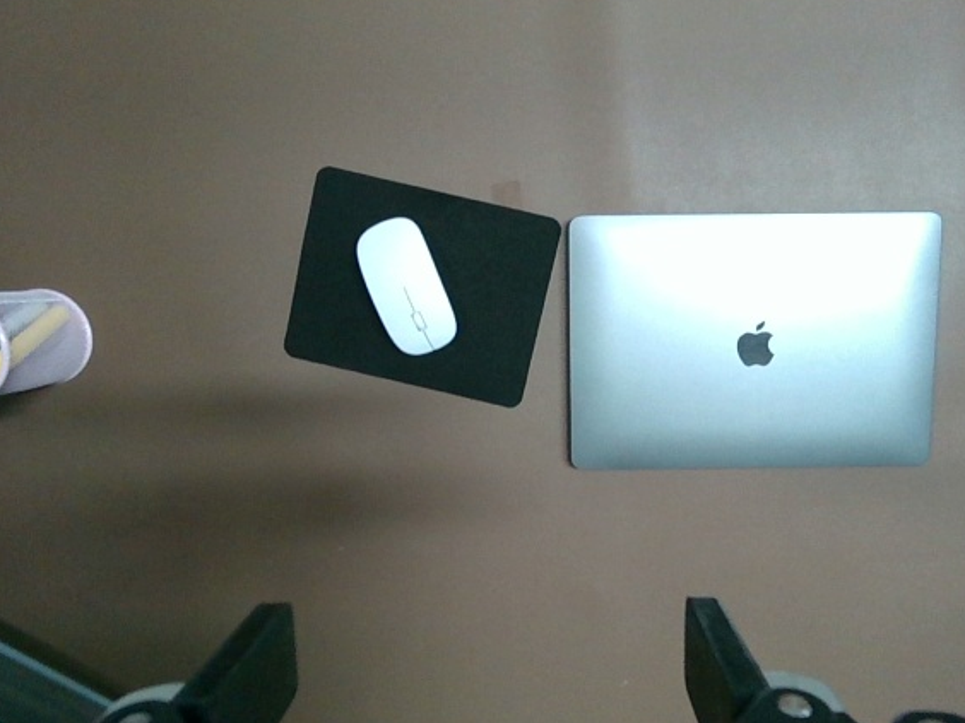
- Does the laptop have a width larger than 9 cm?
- Yes
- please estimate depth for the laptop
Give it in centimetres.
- 54.6 cm
